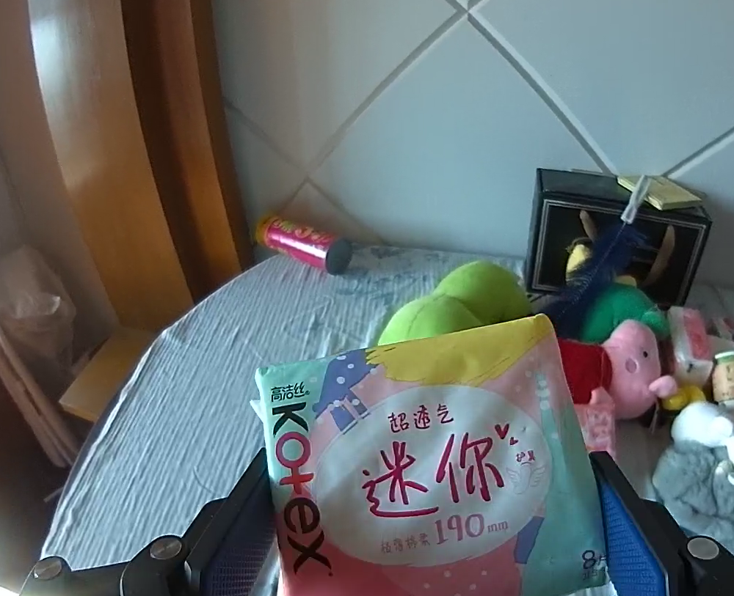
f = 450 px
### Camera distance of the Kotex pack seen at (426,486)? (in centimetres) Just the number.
9.2

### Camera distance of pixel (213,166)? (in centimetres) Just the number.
77.6

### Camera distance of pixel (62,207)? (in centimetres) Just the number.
108.4

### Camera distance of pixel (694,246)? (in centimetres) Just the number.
56.1

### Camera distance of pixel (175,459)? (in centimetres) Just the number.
51.4

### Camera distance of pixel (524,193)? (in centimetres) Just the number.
74.6

